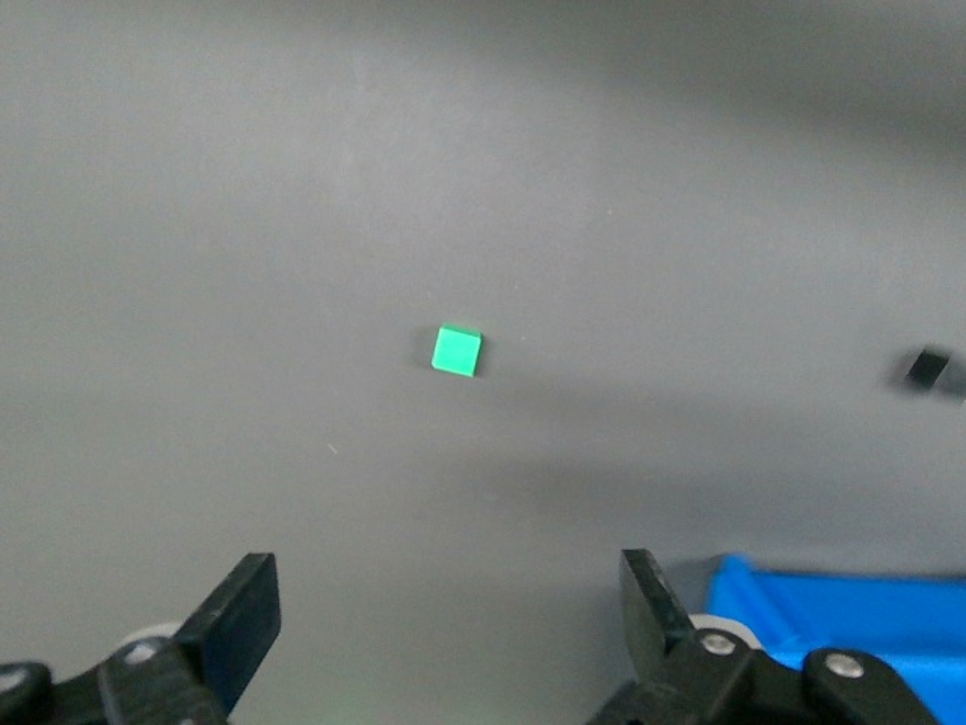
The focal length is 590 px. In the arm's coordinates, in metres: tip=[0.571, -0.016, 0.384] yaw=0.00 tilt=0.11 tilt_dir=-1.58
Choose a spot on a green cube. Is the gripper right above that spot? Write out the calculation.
Green cube: at (456, 352)
Where the gripper would land: (476, 358)
Offset right in the image ≈ -0.018 m
Offset up in the image ≈ 0.005 m
Image right, in the arm's axes = (cos(yaw), sin(yaw)) = (cos(0.00), sin(0.00)) = (1.000, 0.000)
Image up, in the arm's axes = (-sin(yaw), cos(yaw)) = (0.000, 1.000)
Move = offset right × image right + offset up × image up = -0.018 × (1.000, 0.000) + 0.005 × (0.000, 1.000) = (-0.018, 0.005) m
New position = tip + move = (0.571, -0.016) + (-0.018, 0.005) = (0.553, -0.011) m
Distance to move = √((-0.018)² + 0.005²) = 0.019 m
Lined up (within 0.02 m)? 0.019 < 0.02, so yes
